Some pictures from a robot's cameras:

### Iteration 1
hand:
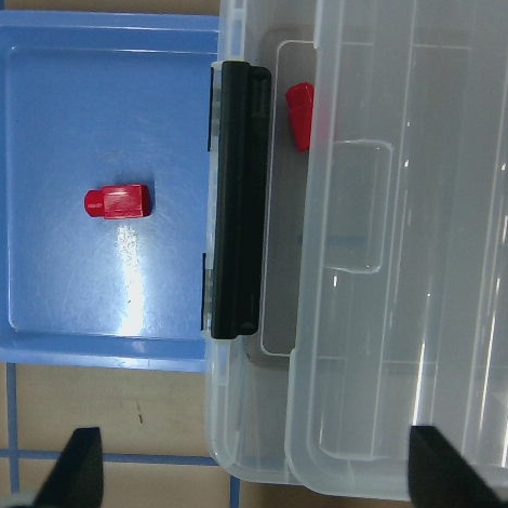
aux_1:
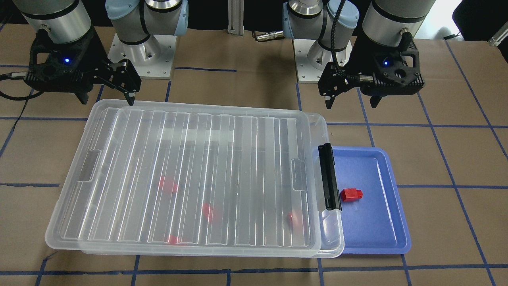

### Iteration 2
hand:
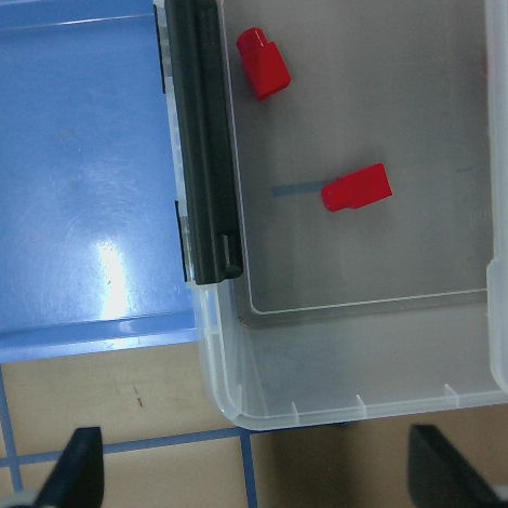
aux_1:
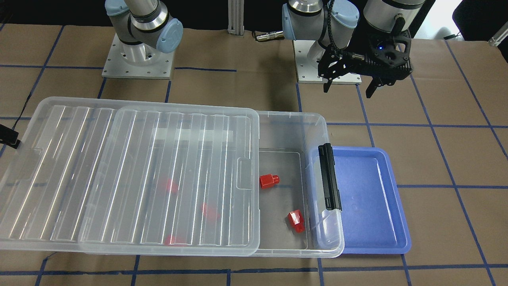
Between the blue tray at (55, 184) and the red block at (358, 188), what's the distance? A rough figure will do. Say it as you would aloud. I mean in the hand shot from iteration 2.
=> Twenty-eight centimetres.
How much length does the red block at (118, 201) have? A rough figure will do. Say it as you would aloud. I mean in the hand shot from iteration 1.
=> Six centimetres.
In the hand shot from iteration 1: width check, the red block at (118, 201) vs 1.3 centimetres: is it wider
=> Yes.
